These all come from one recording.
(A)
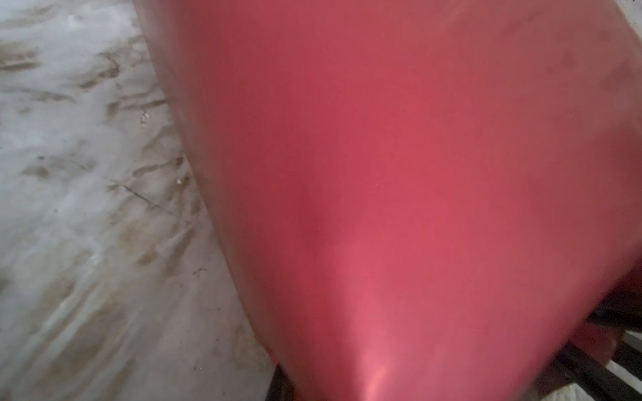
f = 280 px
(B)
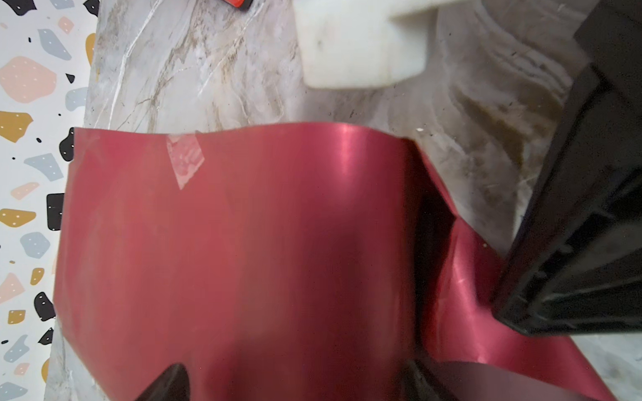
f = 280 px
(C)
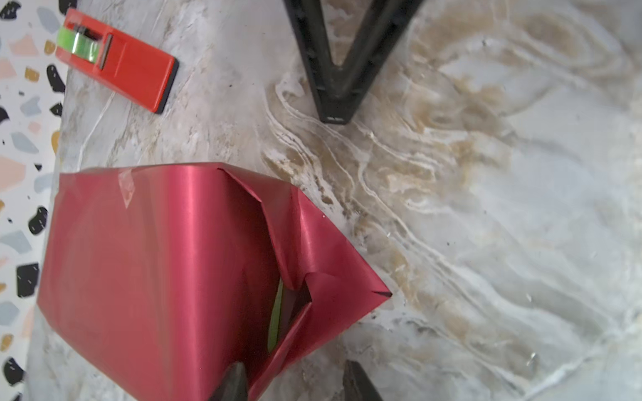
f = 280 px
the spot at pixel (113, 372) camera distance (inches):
6.0
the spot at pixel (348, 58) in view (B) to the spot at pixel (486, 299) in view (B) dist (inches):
4.1
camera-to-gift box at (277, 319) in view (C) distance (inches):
7.2
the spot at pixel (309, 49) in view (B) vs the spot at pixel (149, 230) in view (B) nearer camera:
spot at pixel (309, 49) in view (B)
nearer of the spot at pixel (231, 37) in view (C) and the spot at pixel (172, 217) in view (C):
spot at pixel (172, 217) in view (C)
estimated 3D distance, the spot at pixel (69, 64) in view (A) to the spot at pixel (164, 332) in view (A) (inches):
4.0
